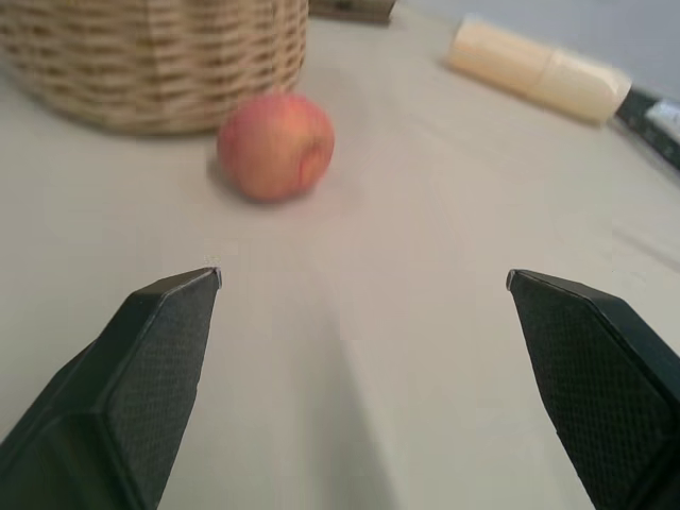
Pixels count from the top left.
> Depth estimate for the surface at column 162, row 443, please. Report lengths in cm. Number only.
6.8
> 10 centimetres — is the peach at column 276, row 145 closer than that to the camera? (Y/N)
N
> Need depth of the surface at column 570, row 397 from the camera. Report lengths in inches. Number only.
3.0
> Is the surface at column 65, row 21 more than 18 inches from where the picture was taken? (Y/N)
N
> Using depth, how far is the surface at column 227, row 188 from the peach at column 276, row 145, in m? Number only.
0.046
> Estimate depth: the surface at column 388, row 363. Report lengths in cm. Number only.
16.9
